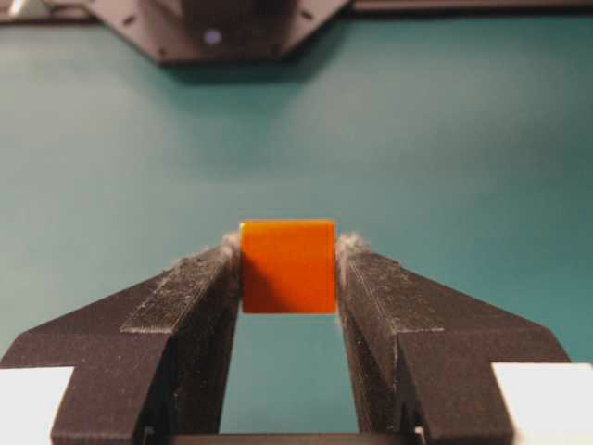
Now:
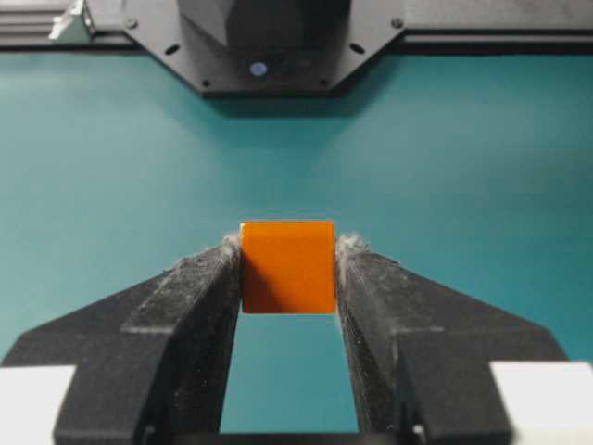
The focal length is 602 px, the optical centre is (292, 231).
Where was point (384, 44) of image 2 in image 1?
[334, 10]
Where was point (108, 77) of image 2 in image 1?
[68, 49]
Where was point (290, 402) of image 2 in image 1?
[250, 350]
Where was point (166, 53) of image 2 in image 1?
[123, 24]
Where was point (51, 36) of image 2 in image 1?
[11, 10]
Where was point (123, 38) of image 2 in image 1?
[82, 11]
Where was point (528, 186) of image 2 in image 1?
[473, 143]
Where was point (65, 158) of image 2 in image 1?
[28, 128]
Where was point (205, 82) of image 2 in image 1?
[161, 52]
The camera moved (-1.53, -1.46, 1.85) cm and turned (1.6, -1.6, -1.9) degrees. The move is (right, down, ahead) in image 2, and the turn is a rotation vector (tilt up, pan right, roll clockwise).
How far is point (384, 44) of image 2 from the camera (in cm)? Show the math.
In image 1: (334, 10)
Lens distortion: small
Corrected for the turn = (334, 10) rotated by (-1.6, 1.6, 1.9) degrees = (357, 30)
Shift in x = 357 - 384 = -27 px
Pixels from centre = 357 - 292 = 65 px
Depth = (focal length · move right - pixels from centre · move ahead) / shift = (602 · (-1.53) - 65 · 1.85) / (-27) = (-921.06 - 120.25) / (-27) = -1041.31 / (-27) = 38.6 cm
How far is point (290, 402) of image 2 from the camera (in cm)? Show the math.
In image 1: (250, 350)
Lens distortion: small
Corrected for the turn = (250, 350) rotated by (-1.6, 1.6, 1.9) degrees = (262, 366)
Shift in y = 366 - 402 = -36 px
Pixels from centre = 366 - 231 = 135 px
Depth = (focal length · move down - pixels from centre · move ahead) / shift = (602 · (-1.46) - 135 · 1.85) / (-36) = (-878.92 - 249.75) / (-36) = -1128.67 / (-36) = 31.4 cm
